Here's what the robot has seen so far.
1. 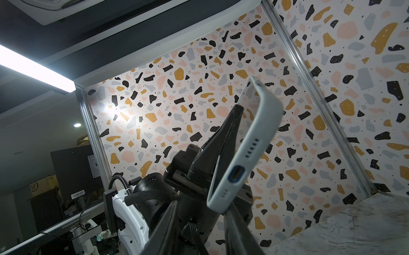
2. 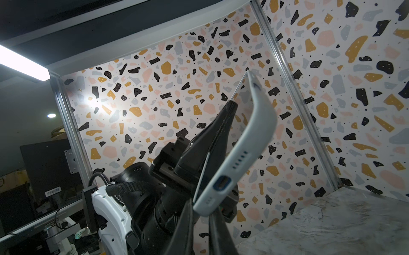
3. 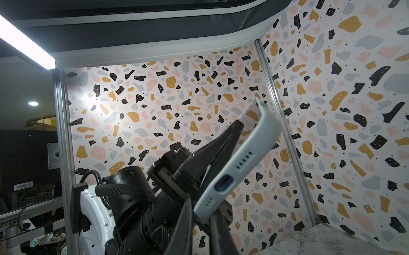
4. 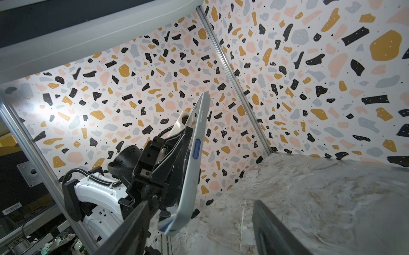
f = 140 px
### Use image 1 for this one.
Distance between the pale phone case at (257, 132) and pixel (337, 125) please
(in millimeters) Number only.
806

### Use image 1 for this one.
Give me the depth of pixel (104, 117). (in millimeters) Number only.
711

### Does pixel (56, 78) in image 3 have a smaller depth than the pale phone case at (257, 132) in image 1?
no

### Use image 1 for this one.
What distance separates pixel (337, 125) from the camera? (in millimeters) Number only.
628

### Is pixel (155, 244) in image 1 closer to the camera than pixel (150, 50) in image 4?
yes

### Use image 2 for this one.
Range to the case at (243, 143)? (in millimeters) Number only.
57

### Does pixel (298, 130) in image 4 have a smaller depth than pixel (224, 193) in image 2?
no

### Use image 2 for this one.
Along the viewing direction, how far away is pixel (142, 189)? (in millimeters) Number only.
195

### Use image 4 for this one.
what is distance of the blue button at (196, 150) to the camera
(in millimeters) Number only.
125

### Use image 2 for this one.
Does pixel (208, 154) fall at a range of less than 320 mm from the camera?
yes

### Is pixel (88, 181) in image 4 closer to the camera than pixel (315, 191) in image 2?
yes

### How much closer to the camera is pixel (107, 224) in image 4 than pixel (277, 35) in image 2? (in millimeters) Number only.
300

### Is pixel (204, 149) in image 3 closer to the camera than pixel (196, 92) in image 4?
yes

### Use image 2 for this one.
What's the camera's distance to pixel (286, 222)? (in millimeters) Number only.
573

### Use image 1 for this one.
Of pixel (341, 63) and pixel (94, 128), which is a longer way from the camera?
pixel (94, 128)

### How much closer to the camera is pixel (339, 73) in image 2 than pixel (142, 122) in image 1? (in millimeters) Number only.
191

